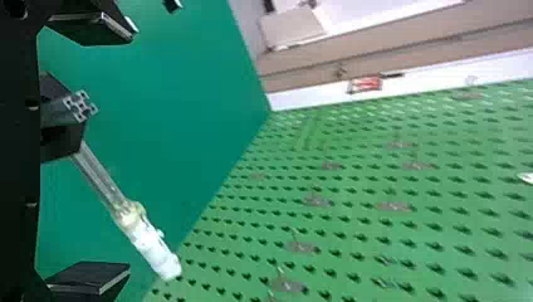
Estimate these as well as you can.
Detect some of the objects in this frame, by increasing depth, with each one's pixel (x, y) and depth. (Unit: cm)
- small white object: [142, 234], 40.2 cm
- metal peg hook: [282, 283], 61.3 cm
- metal peg hook: [296, 246], 68.2 cm
- metal peg hook: [313, 199], 78.6 cm
- metal peg hook: [396, 142], 85.1 cm

